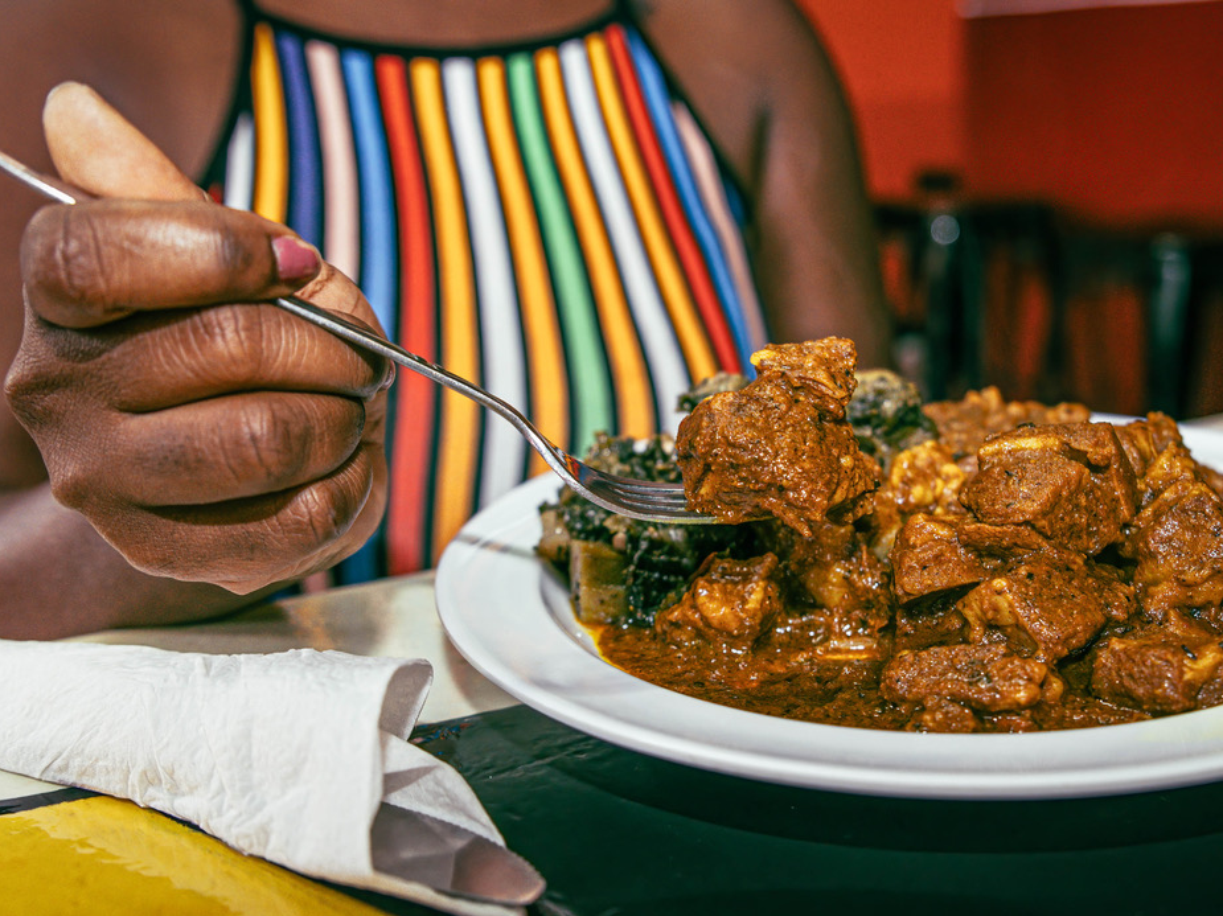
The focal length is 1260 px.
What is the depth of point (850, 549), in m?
0.330
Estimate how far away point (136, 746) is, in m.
0.260
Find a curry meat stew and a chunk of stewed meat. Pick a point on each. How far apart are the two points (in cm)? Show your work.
Curry meat stew: pixel (946, 562), depth ≈ 30.7 cm
Chunk of stewed meat: pixel (779, 442), depth ≈ 30.6 cm
Offset across the image ≈ 5.0 cm
Depth offset = 30.7 - 30.6 = 0.1 cm
Straight-line distance = sqrt(offset across the image^2 + depth offset^2) = sqrt(5.0^2 + 0.1^2) = 5.0 cm
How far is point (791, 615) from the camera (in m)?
0.331
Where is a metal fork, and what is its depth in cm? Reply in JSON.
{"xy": [567, 465], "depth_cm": 31.5}
